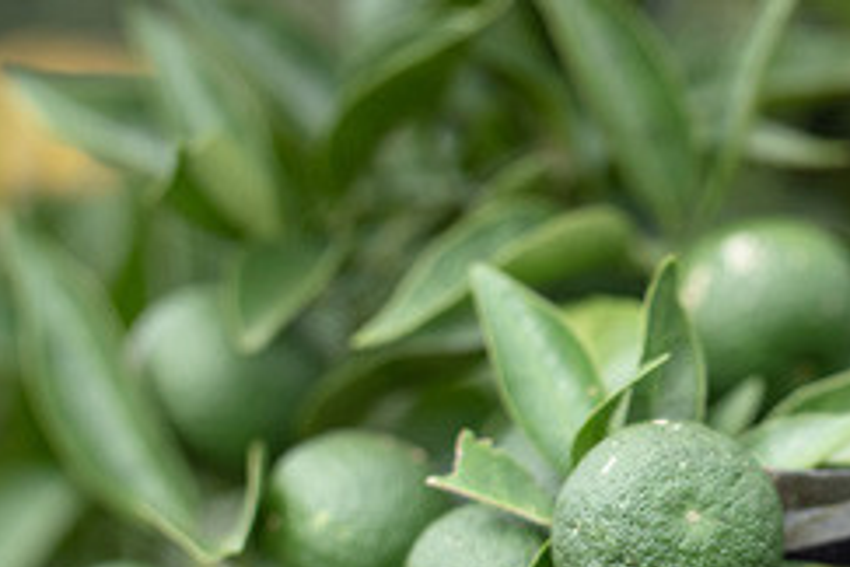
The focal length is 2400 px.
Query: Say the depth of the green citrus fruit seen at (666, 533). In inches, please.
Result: It's 16 inches away.
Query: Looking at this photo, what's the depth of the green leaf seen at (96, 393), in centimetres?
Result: Roughly 51 centimetres from the viewpoint.
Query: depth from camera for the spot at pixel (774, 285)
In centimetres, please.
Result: It's 47 centimetres away.
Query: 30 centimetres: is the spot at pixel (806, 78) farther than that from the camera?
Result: Yes
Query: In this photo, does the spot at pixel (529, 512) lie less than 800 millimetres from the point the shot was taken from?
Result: Yes
